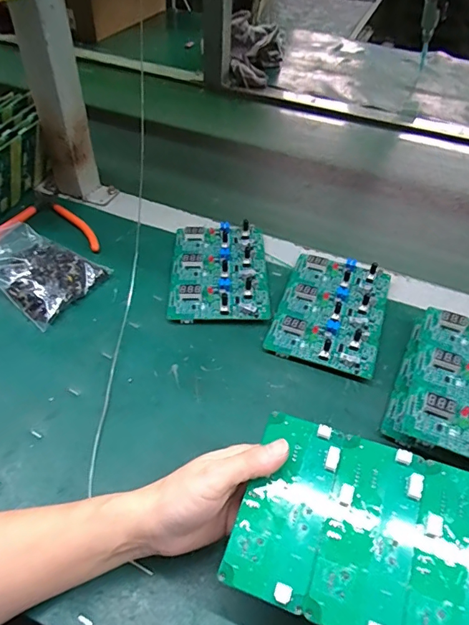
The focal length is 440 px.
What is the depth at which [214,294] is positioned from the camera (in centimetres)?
47.1

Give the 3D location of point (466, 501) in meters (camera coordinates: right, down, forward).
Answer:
(0.137, 0.112, 0.260)

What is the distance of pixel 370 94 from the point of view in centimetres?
88.8

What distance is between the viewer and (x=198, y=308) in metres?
0.460

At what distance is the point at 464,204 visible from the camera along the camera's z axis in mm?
637

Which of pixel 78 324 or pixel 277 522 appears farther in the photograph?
pixel 78 324

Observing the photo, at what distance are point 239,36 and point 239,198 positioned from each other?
48.0cm

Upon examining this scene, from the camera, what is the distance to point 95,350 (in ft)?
1.410

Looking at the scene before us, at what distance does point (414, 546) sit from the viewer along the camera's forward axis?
0.249 metres

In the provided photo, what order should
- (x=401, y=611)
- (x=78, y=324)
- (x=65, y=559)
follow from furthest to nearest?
(x=78, y=324), (x=65, y=559), (x=401, y=611)

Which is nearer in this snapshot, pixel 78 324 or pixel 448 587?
pixel 448 587

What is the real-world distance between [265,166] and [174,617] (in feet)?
1.930

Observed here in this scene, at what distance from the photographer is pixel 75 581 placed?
275 millimetres

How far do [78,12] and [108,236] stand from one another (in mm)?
737

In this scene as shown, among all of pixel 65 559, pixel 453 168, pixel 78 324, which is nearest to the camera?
pixel 65 559

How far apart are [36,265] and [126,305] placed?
0.108m

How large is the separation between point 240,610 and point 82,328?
285mm

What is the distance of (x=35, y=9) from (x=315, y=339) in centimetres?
42.4

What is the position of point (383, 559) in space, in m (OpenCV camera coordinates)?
(0.084, 0.140, 0.248)

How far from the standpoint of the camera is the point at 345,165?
0.700 m

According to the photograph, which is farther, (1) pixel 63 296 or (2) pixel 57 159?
(2) pixel 57 159

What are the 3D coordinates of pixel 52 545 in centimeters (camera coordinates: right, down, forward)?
(-10.9, 13.9, 26.3)

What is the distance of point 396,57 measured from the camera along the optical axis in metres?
1.036
